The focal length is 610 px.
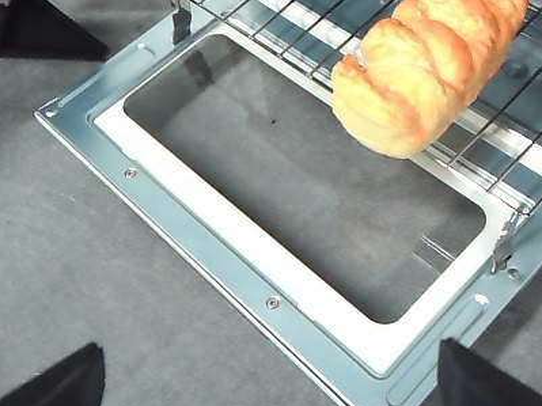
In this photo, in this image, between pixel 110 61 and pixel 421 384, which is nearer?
pixel 421 384

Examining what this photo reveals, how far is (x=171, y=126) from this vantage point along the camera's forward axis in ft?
1.423

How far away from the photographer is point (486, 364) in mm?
108

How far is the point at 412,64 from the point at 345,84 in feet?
0.100

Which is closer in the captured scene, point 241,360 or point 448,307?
point 448,307

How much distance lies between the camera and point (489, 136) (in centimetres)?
34.0

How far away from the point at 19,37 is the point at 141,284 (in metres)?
0.186

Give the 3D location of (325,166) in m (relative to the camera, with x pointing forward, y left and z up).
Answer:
(0.400, -0.036, 0.024)

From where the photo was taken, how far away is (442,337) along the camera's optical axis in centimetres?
30.0

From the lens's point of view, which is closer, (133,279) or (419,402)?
(419,402)

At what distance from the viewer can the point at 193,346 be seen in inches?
13.69

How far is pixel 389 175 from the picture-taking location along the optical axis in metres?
0.390

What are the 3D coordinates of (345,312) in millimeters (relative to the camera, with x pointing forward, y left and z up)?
(312, -38, -56)

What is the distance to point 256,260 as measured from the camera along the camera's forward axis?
0.332 meters

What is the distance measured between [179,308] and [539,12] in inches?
11.65

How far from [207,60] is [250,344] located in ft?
0.733

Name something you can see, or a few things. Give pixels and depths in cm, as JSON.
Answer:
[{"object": "dark wedge", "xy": [44, 19], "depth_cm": 41.6}]

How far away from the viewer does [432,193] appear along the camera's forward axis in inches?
14.96
